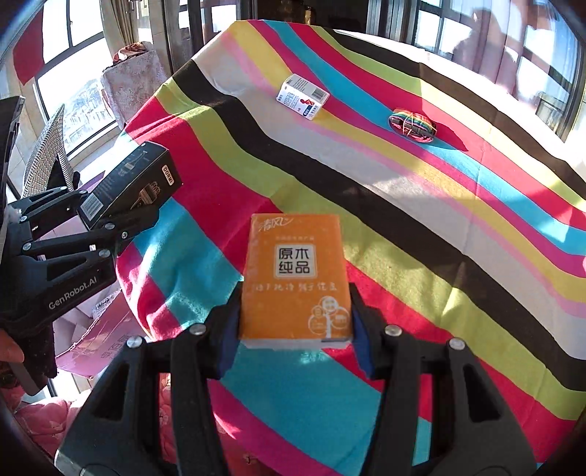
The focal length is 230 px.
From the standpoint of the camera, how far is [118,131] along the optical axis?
163.3 cm

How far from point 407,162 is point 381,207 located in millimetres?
110

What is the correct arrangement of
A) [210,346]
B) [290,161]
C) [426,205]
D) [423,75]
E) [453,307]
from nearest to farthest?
[210,346]
[453,307]
[426,205]
[290,161]
[423,75]

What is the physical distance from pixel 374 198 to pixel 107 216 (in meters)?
0.236

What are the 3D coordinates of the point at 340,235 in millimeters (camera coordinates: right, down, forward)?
(24, 4, 123)

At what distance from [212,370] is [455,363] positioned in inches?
3.29

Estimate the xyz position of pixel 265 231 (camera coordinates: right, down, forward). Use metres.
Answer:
(-0.017, 0.002, 0.122)

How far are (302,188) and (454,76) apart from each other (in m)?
0.419

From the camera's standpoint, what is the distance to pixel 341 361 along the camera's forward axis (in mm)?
129

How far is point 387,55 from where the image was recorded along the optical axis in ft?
1.175

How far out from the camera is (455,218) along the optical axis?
8.37 inches

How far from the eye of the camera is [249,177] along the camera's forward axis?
0.238 meters

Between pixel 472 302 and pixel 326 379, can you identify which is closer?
pixel 326 379

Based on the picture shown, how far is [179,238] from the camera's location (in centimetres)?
17.9

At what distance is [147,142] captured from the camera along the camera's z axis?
5.65 inches

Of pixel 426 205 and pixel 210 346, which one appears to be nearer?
pixel 210 346

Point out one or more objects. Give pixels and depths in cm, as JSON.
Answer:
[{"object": "orange tissue pack", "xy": [295, 278], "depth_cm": 10.4}]

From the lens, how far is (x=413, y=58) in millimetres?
330
